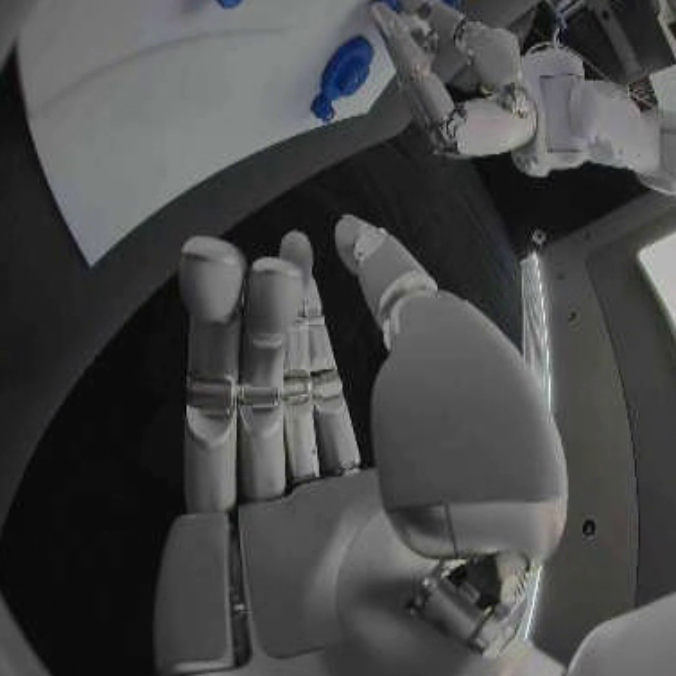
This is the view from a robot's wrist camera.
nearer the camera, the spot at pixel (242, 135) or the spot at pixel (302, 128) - the spot at pixel (242, 135)
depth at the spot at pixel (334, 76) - 0.165 m
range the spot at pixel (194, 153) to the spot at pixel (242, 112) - 0.043 m
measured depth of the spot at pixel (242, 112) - 0.142 m
